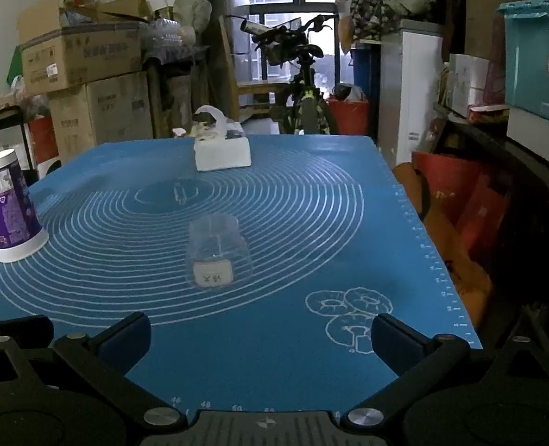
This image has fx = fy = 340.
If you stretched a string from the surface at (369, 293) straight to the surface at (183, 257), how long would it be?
177 mm
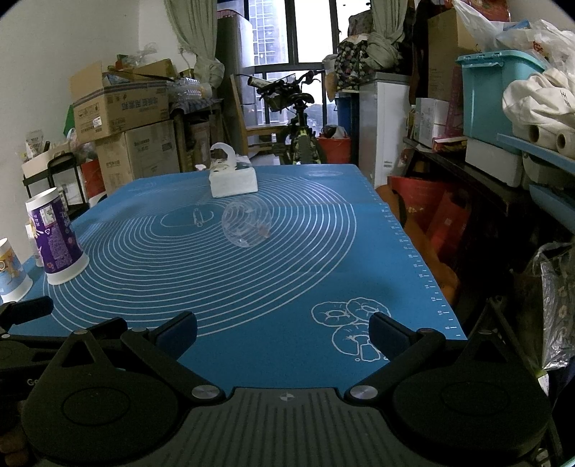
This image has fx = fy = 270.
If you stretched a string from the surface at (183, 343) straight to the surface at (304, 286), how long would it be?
164 mm
